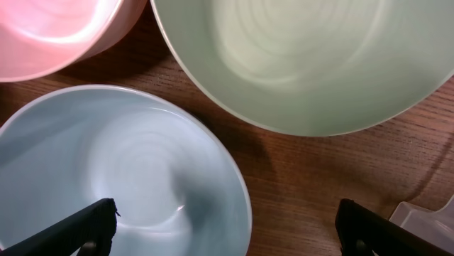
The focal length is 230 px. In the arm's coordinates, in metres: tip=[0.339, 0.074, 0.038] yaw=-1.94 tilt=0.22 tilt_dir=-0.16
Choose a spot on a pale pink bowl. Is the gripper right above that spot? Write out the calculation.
Pale pink bowl: at (55, 31)
Spot straight below the gripper: (227, 187)
Gap right in the picture ~ -0.097 m
Gap up in the picture ~ 0.076 m
Picture right, in the arm's axes = (cos(yaw), sin(yaw)) = (cos(-1.94), sin(-1.94)) = (-0.361, -0.933)
Picture up, in the arm's axes = (-sin(yaw), cos(yaw)) = (0.933, -0.361)
Move = gap right * picture right + gap up * picture up = -0.097 * (-0.361, -0.933) + 0.076 * (0.933, -0.361) = (0.106, 0.063) m
New position = tip + move = (0.339, 0.074) + (0.106, 0.063) = (0.445, 0.137) m
Distance to move = sqrt(0.106**2 + 0.063**2) = 0.123 m
Lined up (within 0.02 m)? 0.123 >= 0.02, so no
